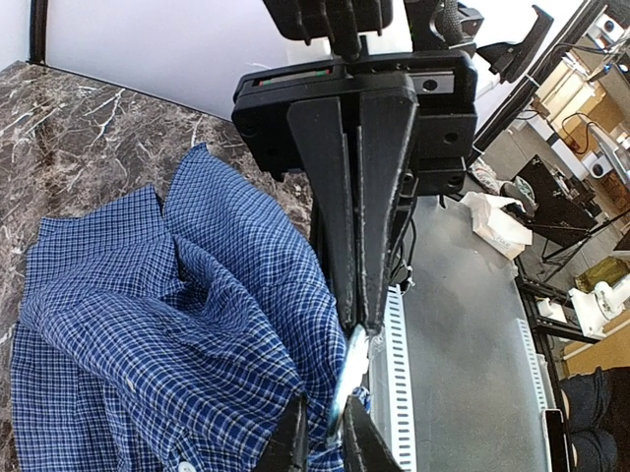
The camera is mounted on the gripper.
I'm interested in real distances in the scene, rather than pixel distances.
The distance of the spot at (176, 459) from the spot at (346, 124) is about 22.5 cm.
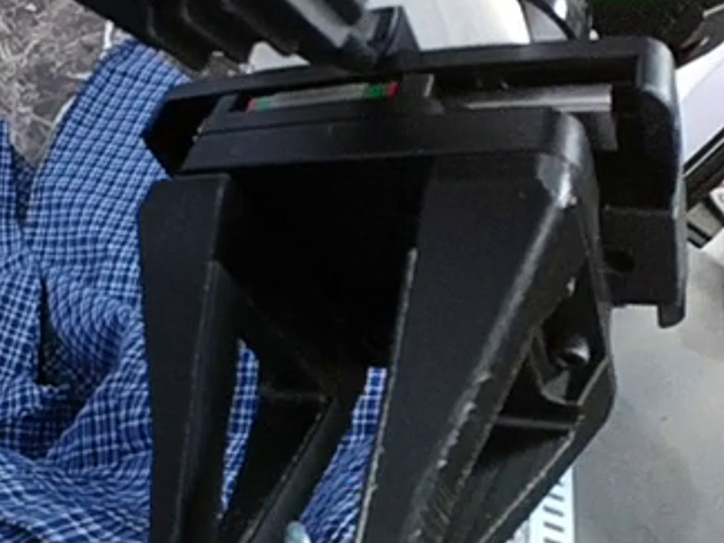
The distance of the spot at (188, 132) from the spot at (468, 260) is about 7.4 cm.
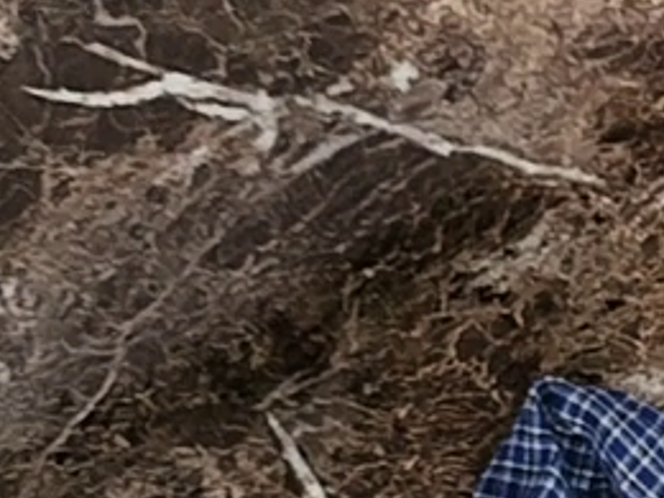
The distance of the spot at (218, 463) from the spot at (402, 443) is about 4.7 cm.
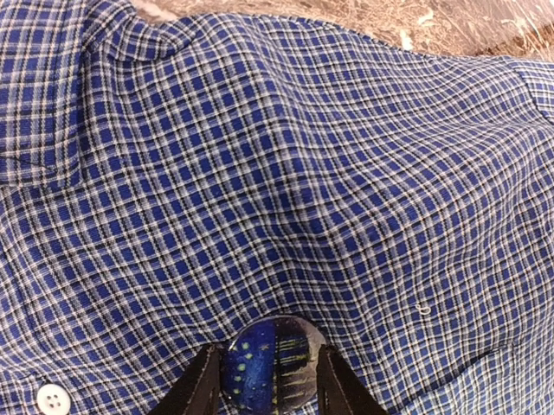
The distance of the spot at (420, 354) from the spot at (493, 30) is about 24.5 cm.
